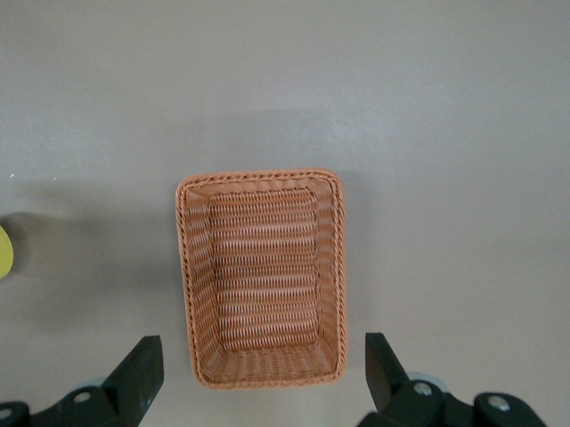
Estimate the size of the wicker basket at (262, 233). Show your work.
True size ≈ 33.9 cm
Edge pixels: (258, 172), (269, 386)
Size in the image = √((269 - 258)² + (386 - 172)²) = 214 px
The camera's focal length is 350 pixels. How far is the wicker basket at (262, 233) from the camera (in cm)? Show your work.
Distance from the camera = focal length · true size / size in the image = 350 · 33.9 / 214 = 55.4 cm
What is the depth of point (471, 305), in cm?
58.2
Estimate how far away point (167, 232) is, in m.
0.562
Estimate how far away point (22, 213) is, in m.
0.558
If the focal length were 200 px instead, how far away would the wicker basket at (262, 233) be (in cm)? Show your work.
Distance from the camera = focal length · true size / size in the image = 200 · 33.9 / 214 = 31.7 cm
